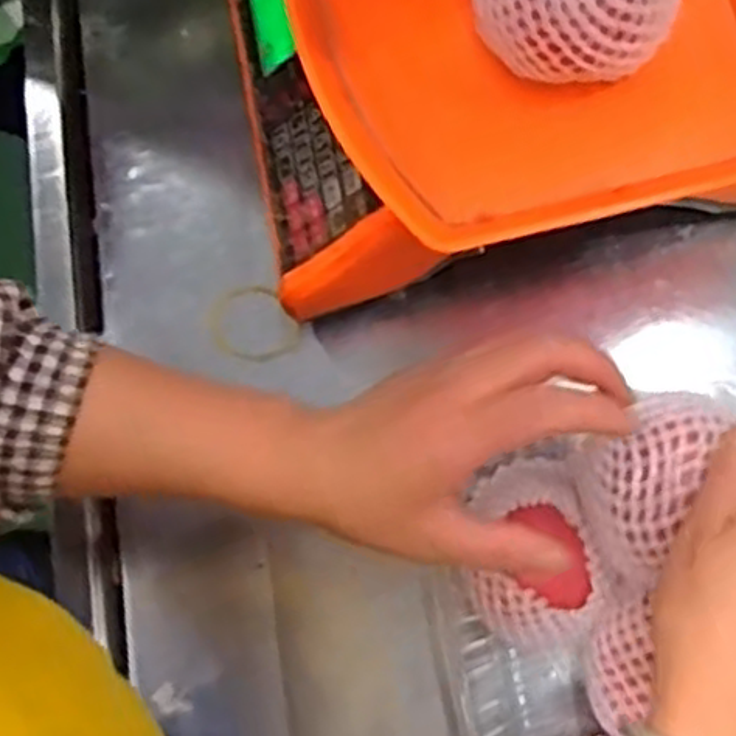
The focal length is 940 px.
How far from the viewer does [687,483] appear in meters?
0.383

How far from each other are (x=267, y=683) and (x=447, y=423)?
8.45 inches

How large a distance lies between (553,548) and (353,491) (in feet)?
0.272

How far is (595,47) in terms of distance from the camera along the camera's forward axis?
0.389 metres

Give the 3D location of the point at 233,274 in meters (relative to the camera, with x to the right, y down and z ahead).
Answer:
(-0.072, -0.056, 0.571)

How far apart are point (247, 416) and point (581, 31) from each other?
212mm

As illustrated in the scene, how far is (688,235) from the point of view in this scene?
1.696ft

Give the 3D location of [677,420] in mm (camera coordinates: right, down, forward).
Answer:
(136, 23, 396)

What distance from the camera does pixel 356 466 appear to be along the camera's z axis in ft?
1.269

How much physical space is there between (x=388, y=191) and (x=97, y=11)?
1.057ft

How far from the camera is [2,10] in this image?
2.168ft

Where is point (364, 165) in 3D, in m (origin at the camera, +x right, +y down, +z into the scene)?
(0.001, -0.094, 0.439)

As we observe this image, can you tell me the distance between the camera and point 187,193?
59.3 centimetres

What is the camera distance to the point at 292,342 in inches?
21.82

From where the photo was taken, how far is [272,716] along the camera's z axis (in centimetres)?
50.6

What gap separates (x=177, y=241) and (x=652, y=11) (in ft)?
1.030

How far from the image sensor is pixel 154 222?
0.591 m
